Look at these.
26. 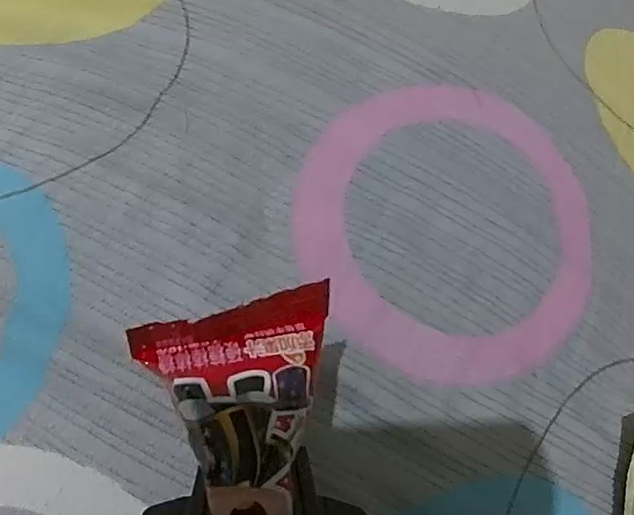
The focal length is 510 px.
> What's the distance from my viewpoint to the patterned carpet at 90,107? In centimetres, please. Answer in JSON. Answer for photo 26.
{"answer_cm": 14.2}
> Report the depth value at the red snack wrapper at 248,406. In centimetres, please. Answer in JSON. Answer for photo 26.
{"answer_cm": 8.7}
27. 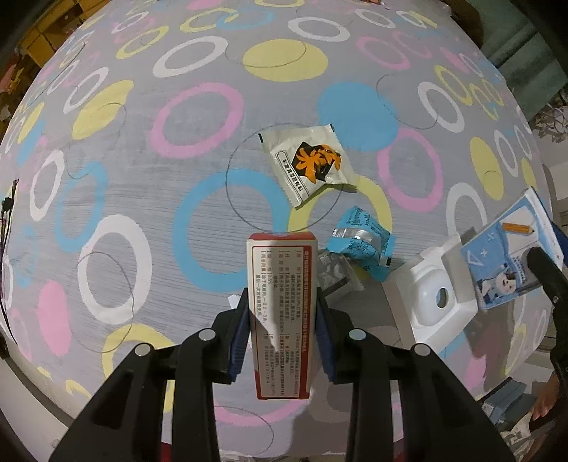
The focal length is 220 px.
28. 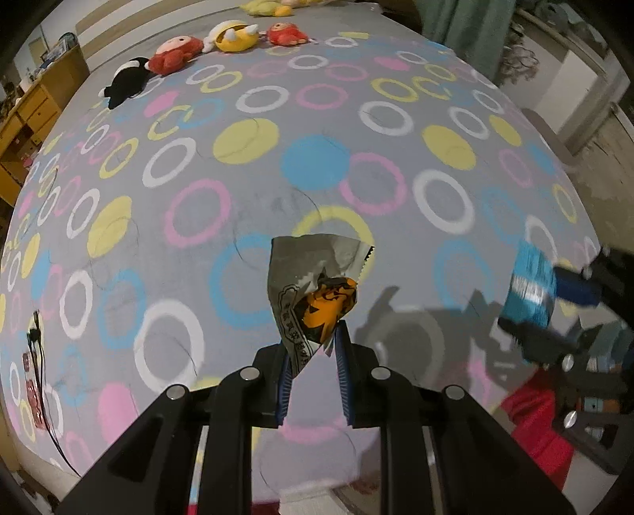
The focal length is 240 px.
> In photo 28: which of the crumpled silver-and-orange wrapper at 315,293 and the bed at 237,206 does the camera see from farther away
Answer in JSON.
{"answer": "bed"}
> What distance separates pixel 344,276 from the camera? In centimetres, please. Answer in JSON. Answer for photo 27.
{"answer_cm": 16.8}
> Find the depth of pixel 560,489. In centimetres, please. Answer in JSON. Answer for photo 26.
{"answer_cm": 13.3}
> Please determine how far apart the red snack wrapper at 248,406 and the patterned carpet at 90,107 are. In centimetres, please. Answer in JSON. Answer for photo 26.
{"answer_cm": 10.8}
